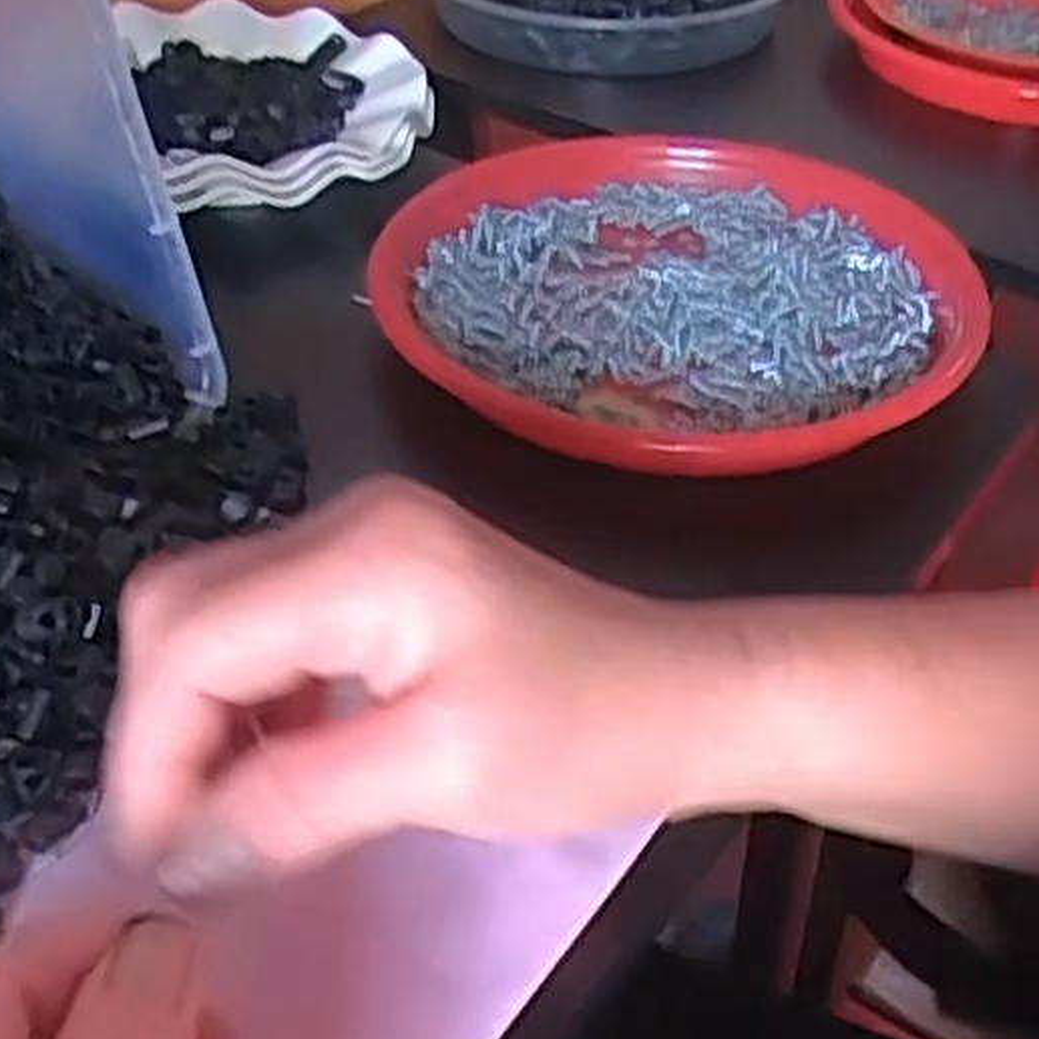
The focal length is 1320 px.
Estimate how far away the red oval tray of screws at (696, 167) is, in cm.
53.2
